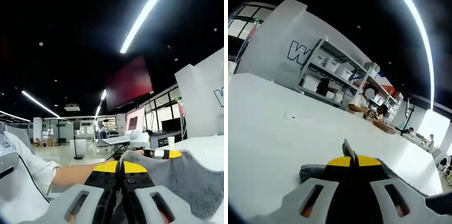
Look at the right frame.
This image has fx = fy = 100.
The estimated depth of the grey towel seen at [311, 172] from the camera is 0.4 feet.
Along the camera's viewing axis, the spot at pixel [336, 76] is 6.9 feet out.
Relative to the camera, the spot at pixel [278, 146] sits at a depth of 0.6 feet.
The distance from the camera to the spot at pixel [336, 71] is 7.3 feet.
Comparing how far the spot at pixel [409, 153] and the spot at pixel [329, 92] are from the camera, the nearer is the spot at pixel [409, 153].
Measured point to point, the grey towel seen at [311, 172] and the spot at pixel [427, 125] are 20.5 feet apart.
